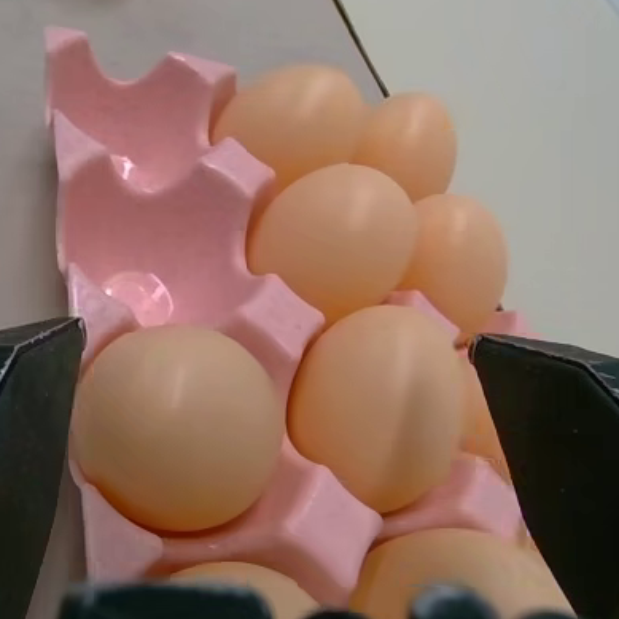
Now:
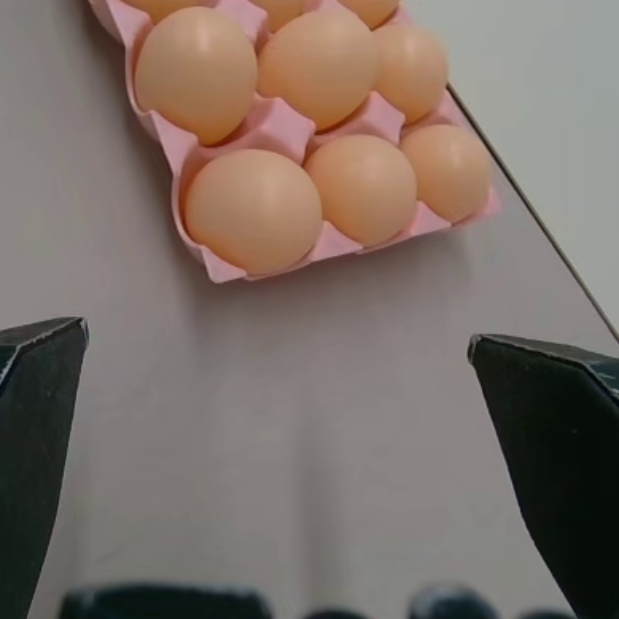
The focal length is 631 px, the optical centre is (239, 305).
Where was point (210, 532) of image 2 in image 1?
out of view
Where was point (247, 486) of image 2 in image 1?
out of view
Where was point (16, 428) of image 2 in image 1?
on the gripper
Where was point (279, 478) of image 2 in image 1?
out of view
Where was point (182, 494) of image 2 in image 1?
out of view
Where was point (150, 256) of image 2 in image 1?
out of view
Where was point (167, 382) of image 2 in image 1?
out of view
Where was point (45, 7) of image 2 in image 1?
hidden
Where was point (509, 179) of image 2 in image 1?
out of view
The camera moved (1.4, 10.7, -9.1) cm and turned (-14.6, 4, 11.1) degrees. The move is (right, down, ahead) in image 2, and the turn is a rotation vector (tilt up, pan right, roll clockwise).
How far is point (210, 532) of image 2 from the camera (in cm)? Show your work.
Same point in image 1: out of view, so can't triangulate
Estimated depth ≈ 17.3 cm
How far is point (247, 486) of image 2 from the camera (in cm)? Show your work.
Same point in image 1: out of view, so can't triangulate
Estimated depth ≈ 18.4 cm
